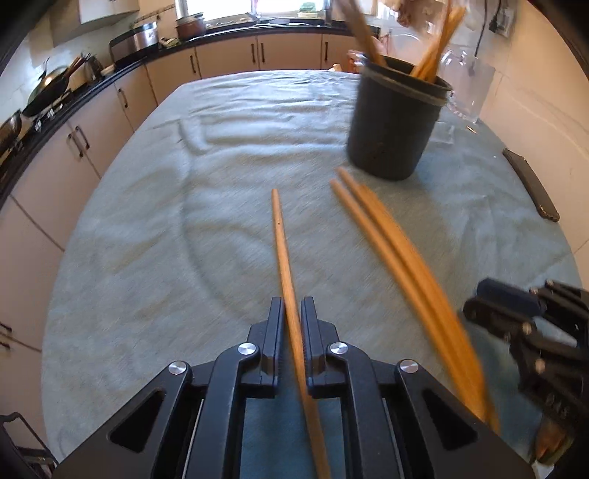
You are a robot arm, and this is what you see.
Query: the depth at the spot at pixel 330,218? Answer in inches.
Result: 6.5 in
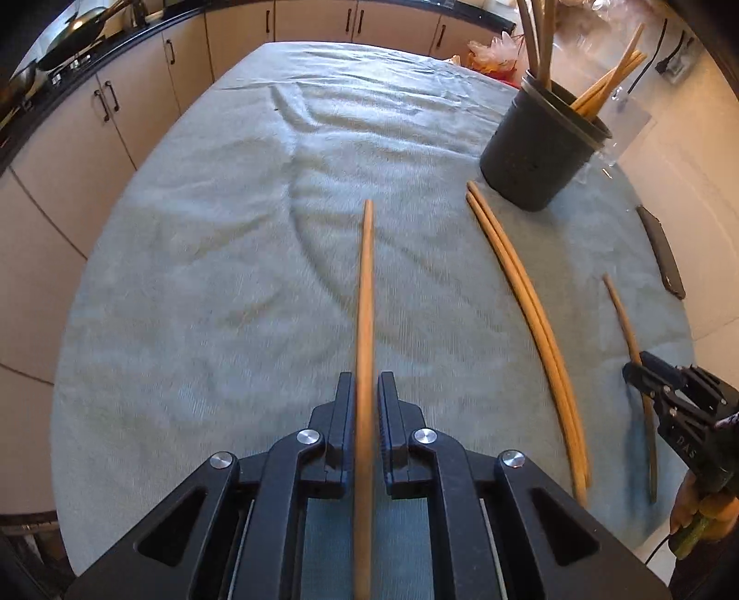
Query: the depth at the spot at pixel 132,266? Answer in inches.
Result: 5.1 in
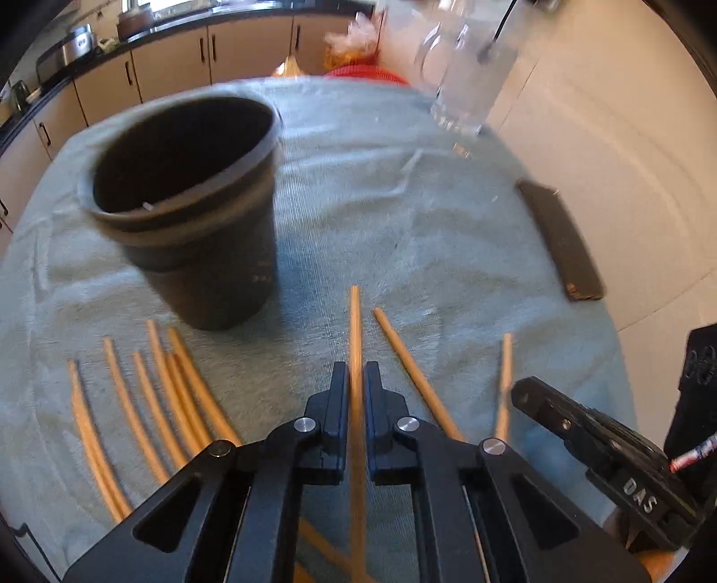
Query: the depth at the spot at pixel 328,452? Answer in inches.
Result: 2.9 in
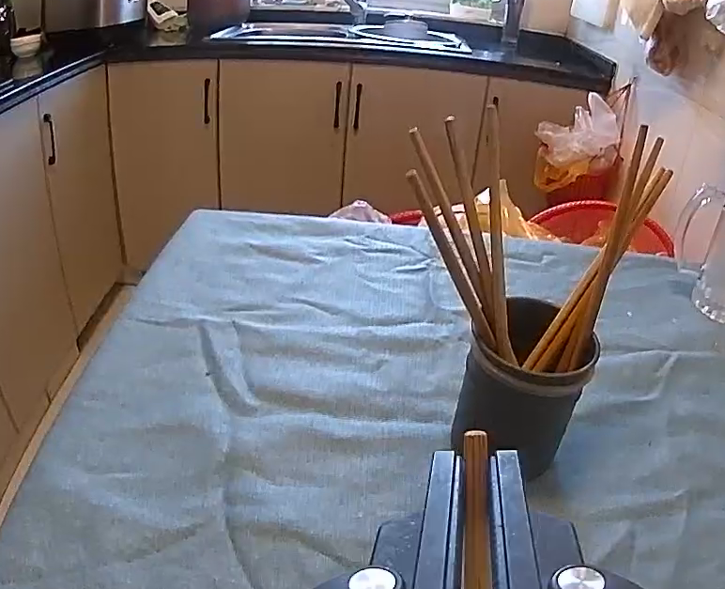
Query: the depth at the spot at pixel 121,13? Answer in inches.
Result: 55.8 in
